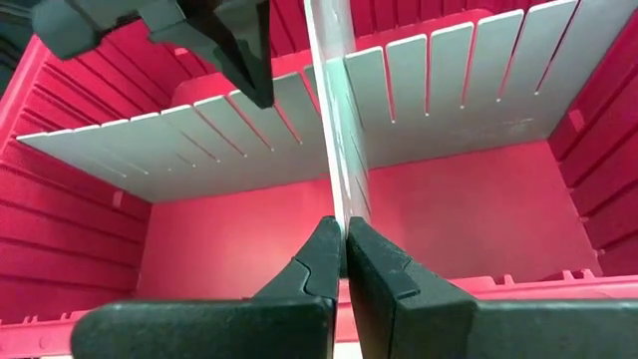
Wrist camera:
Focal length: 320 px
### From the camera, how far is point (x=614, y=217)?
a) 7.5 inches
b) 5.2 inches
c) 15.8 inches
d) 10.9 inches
d

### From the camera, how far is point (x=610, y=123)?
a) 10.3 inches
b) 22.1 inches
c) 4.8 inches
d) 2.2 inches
a

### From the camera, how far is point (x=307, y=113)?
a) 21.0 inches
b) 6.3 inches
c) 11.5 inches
c

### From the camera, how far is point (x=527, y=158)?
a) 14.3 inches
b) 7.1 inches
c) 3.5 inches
a

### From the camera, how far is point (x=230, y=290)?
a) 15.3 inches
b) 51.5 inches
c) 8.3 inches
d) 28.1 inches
a

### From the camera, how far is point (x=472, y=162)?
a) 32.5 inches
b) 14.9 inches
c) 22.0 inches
b

